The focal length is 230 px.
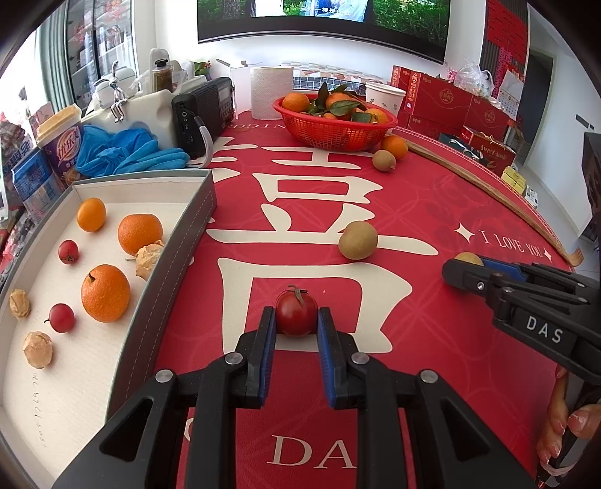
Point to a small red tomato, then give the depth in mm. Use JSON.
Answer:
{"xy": [296, 314], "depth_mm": 113}

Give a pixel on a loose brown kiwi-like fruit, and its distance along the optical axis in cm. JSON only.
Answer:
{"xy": [358, 240], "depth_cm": 14.4}

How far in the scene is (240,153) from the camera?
0.864ft

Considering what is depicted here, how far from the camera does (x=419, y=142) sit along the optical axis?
13.18 inches

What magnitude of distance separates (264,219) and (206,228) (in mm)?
48

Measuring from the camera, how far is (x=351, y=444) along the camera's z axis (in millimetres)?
85

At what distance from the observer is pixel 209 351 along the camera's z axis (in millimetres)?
115

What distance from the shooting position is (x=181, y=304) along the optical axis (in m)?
0.133

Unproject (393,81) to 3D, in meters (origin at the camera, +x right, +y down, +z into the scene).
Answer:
(0.640, -1.140, 1.079)

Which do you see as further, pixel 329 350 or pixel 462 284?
pixel 462 284

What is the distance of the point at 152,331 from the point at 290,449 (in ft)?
0.311

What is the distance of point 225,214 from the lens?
18.7 centimetres

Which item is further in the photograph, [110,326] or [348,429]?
[110,326]

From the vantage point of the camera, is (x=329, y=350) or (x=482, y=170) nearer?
(x=329, y=350)

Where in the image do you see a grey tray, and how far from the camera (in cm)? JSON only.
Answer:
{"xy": [177, 263], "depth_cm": 13.1}

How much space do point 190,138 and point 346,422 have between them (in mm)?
308

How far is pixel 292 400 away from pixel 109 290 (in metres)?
0.120

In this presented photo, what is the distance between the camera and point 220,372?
69 mm

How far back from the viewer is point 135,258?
149 millimetres

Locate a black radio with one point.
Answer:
[203, 113]

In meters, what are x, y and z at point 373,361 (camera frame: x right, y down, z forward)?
(0.029, 0.039, 0.076)
